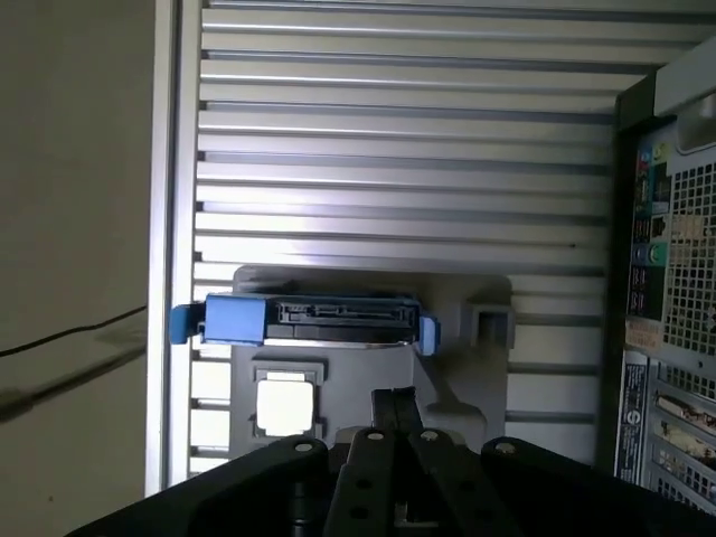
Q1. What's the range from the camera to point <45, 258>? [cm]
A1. 118.3 cm from the camera.

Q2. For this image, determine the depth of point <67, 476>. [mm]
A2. Around 1204 mm.

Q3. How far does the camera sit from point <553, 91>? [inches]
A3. The camera is 13.4 in from point <553, 91>.

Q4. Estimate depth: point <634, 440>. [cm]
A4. The depth is 32.3 cm.

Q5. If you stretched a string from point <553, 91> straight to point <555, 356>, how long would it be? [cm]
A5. It comes to 20.7 cm.

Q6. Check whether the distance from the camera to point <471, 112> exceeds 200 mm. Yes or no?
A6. Yes

